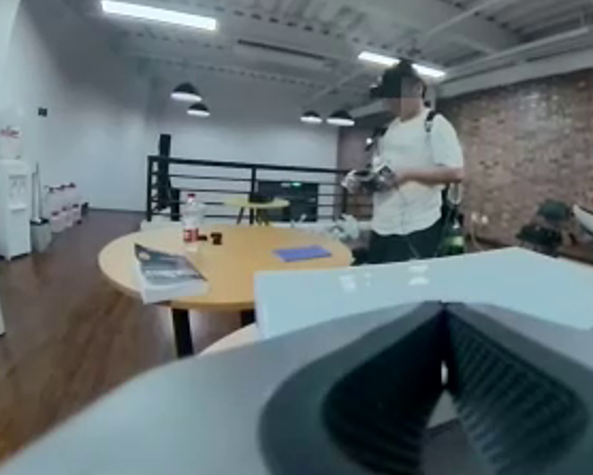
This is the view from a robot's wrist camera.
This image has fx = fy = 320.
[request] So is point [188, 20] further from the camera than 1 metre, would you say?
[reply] yep
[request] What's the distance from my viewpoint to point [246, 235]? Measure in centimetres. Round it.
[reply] Estimated at 163 centimetres.
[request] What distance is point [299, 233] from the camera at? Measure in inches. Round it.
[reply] 67 inches, roughly.
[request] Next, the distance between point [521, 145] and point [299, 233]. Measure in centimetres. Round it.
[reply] About 295 centimetres.
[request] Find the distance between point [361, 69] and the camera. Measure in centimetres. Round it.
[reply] It's roughly 422 centimetres from the lens.
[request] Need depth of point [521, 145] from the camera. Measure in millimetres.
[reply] Close to 2947 millimetres.
